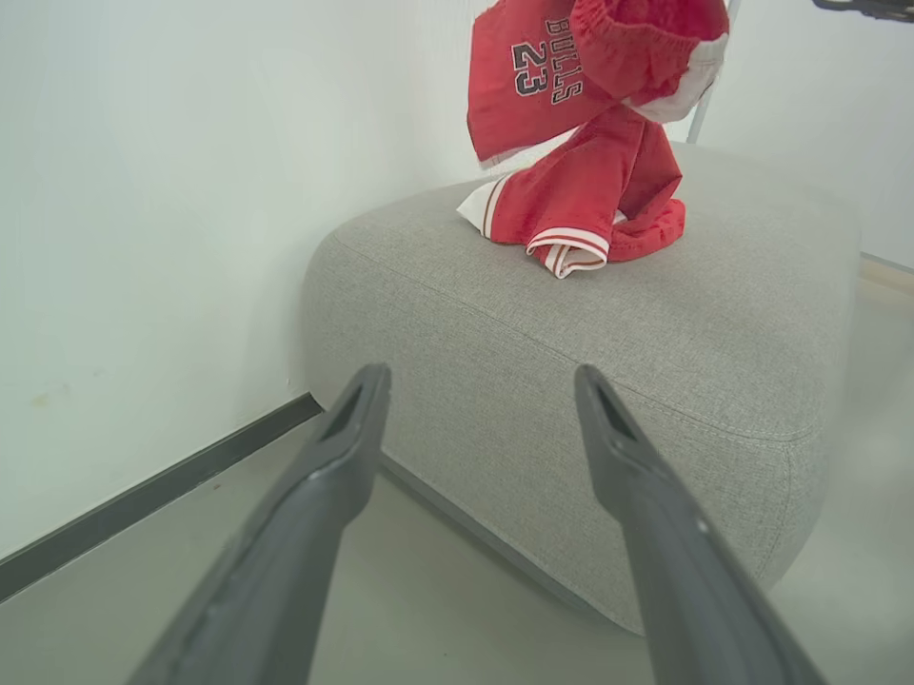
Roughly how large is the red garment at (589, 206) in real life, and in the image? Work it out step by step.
True span ≈ 16.2 cm
Endpoints: (526, 245), (673, 156)
Span in pixels = √((673 - 526)² + (245 - 156)²) = 172 px
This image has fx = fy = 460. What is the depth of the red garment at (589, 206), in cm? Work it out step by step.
Depth = focal length · true span / span in pixels = 460 · 16.2 / 172 = 43.3 cm
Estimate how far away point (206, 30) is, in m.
0.401
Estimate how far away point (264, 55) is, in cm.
44.9
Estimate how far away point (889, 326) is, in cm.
124.8
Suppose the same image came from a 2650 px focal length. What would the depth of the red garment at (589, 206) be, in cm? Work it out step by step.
Depth = focal length · true span / span in pixels = 2650 · 16.2 / 172 = 249.6 cm
